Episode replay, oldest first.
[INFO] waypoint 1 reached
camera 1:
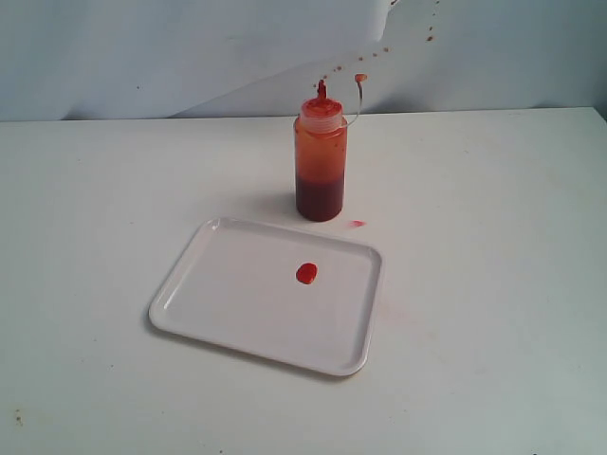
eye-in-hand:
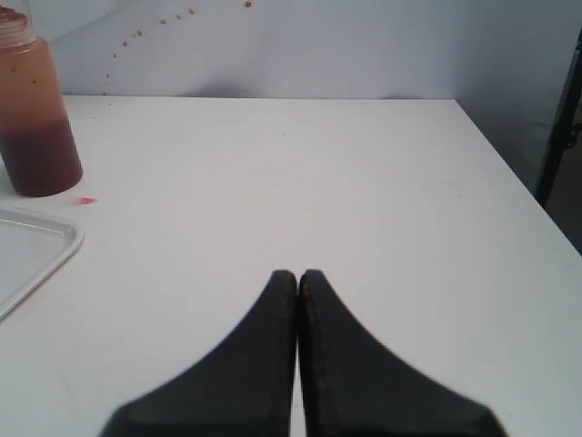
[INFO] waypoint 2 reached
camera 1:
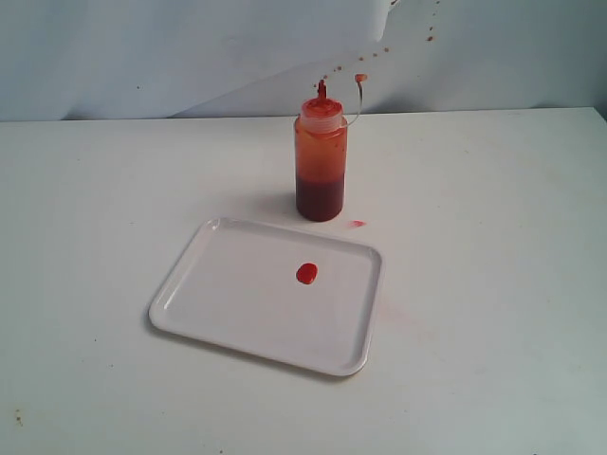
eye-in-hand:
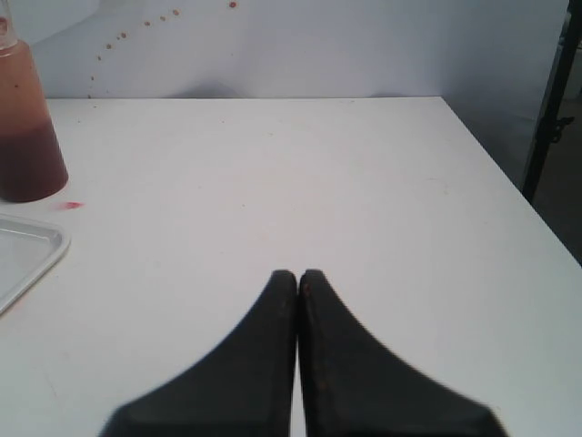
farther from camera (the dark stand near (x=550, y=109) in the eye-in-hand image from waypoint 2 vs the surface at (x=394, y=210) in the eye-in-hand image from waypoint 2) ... The dark stand near (x=550, y=109) in the eye-in-hand image from waypoint 2.
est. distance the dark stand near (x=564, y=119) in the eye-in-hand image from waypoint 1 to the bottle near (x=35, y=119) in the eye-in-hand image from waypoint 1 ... 77.6 cm.
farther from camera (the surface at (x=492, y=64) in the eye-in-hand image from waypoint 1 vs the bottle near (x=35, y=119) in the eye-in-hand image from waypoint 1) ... The surface at (x=492, y=64) in the eye-in-hand image from waypoint 1.
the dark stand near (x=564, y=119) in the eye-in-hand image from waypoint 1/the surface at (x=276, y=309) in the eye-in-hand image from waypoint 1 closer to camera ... The surface at (x=276, y=309) in the eye-in-hand image from waypoint 1.
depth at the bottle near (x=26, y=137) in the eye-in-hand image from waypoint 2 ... 43.5 cm.
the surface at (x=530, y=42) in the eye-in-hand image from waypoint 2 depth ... 69.3 cm.
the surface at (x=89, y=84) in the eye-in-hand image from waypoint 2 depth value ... 69.4 cm.
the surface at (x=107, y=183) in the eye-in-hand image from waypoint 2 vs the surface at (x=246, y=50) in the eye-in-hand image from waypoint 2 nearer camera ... The surface at (x=107, y=183) in the eye-in-hand image from waypoint 2.
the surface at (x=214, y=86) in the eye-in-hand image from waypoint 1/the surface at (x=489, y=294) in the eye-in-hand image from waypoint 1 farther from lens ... The surface at (x=214, y=86) in the eye-in-hand image from waypoint 1.
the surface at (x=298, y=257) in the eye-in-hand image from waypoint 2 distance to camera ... 40.2 cm.
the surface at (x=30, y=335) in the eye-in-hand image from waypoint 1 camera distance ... 32.4 cm.
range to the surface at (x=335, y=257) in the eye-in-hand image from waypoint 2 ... 40.3 cm.
